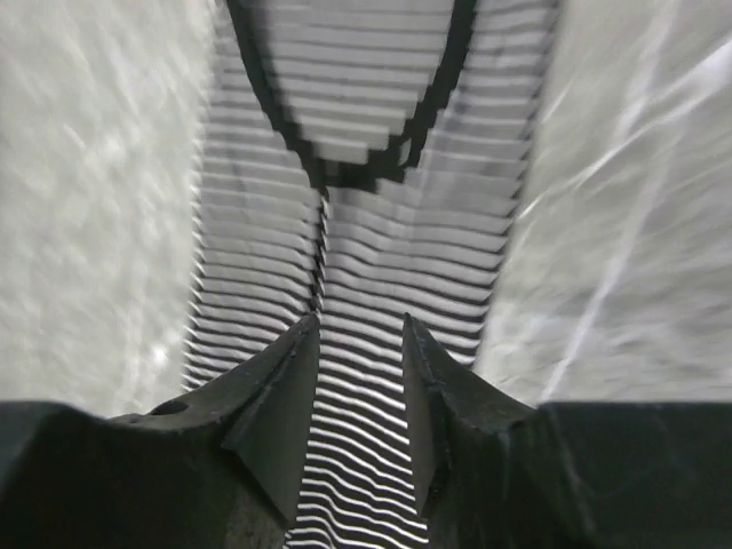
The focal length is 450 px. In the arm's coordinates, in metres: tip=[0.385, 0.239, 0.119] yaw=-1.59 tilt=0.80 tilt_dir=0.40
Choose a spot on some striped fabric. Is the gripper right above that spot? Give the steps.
Striped fabric: pixel (415, 246)
Going straight down, the gripper lands at: (444, 275)
Gap right in the image ≈ -0.016 m
Gap up in the image ≈ 0.016 m
Image right, in the arm's axes = (cos(yaw), sin(yaw)) = (cos(-1.59), sin(-1.59)) = (-0.019, -1.000)
Image up, in the arm's axes = (-sin(yaw), cos(yaw)) = (1.000, -0.019)
Move = gap right × image right + gap up × image up = -0.016 × (-0.019, -1.000) + 0.016 × (1.000, -0.019) = (0.016, 0.016) m
Target = tip + move = (0.385, 0.239) + (0.016, 0.016) = (0.401, 0.255) m
Distance to move = √(0.016² + 0.016²) = 0.023 m
Lined up (within 0.02 m)? 0.023 ≥ 0.02, so no
